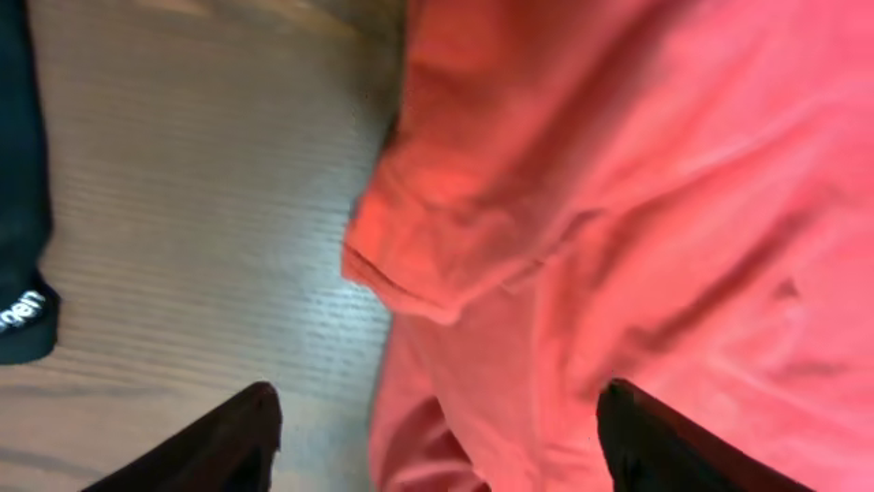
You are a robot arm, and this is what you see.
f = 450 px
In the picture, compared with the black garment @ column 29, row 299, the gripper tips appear lower.
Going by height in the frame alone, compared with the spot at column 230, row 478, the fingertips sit higher.
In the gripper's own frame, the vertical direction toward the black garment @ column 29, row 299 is down.
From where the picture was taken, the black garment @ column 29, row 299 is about 201 mm away.
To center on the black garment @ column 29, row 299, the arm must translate left.
